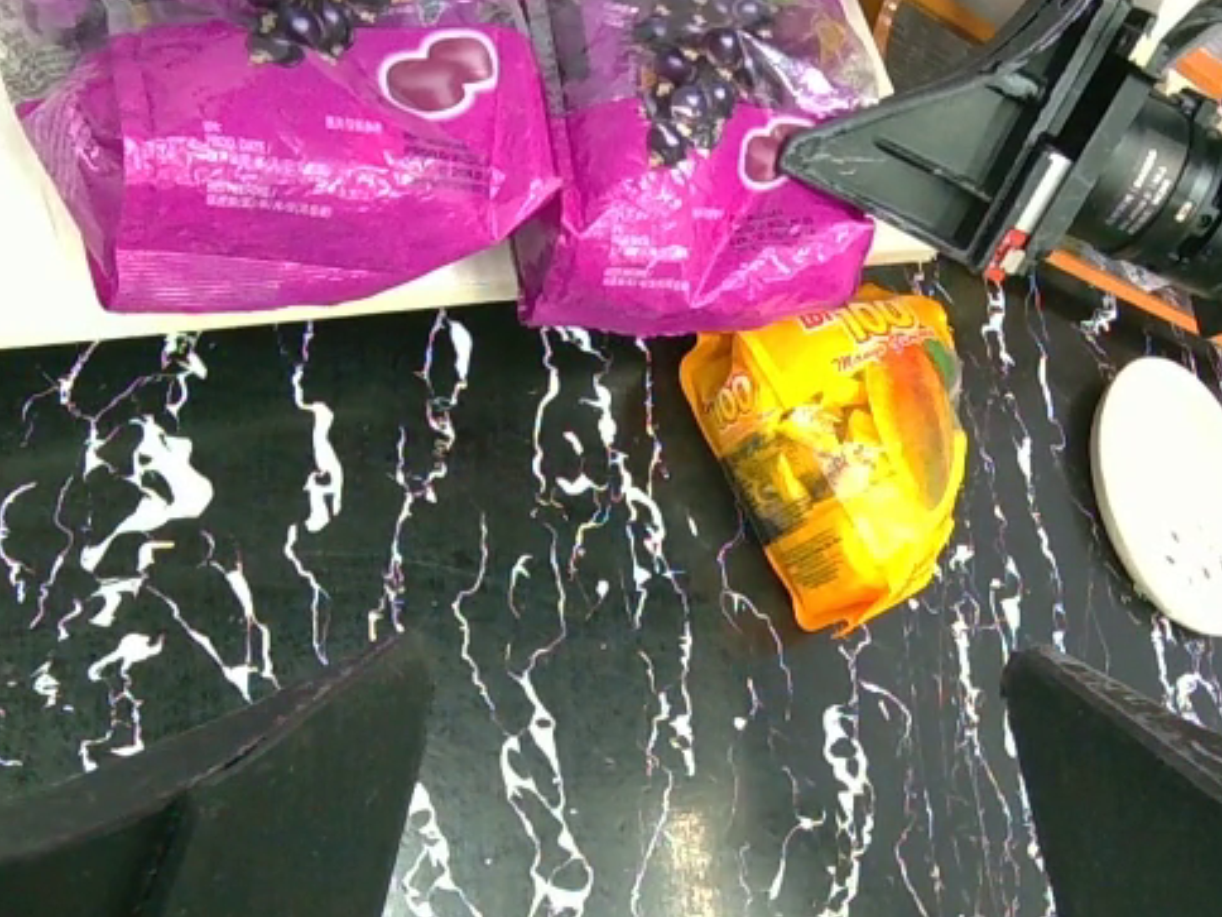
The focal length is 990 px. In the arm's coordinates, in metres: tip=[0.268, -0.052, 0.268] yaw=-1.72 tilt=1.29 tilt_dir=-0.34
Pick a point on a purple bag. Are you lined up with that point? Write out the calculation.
Purple bag: pixel (281, 112)
Where the gripper would land if it went straight down: (330, 797)
Gap right in the image ≈ -0.068 m
Gap up in the image ≈ 0.164 m
Image right, in the arm's axes = (cos(yaw), sin(yaw)) = (cos(-1.72), sin(-1.72)) = (-0.149, -0.989)
Image up, in the arm's axes = (-sin(yaw), cos(yaw)) = (0.989, -0.149)
Move = gap right × image right + gap up × image up = -0.068 × (-0.149, -0.989) + 0.164 × (0.989, -0.149) = (0.172, 0.043) m
Goal = tip + move = (0.268, -0.052) + (0.172, 0.043) = (0.440, -0.009) m
Length of the move = √(0.172² + 0.043²) = 0.177 m
Lined up (within 0.02 m)? 0.177 ≥ 0.02, so no
